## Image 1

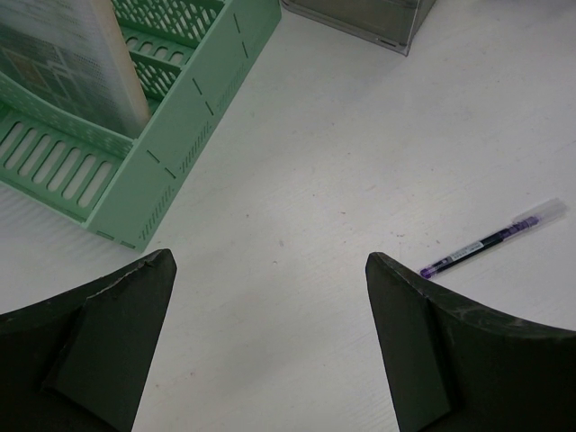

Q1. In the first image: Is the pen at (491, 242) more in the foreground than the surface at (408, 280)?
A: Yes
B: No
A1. B: No

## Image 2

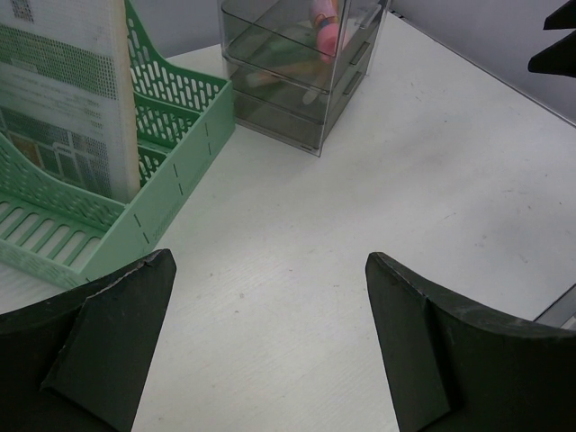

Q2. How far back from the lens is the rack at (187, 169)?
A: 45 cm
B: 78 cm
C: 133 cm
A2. A: 45 cm

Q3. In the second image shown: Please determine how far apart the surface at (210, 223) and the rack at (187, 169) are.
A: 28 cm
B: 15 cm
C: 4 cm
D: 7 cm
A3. D: 7 cm

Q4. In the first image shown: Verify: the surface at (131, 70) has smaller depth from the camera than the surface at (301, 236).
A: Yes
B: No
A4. A: Yes

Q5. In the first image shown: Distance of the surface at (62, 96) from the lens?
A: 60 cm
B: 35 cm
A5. B: 35 cm

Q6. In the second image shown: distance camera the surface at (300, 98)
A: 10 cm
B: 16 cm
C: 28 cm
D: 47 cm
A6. D: 47 cm

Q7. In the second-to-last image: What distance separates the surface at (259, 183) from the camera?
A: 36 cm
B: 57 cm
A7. A: 36 cm

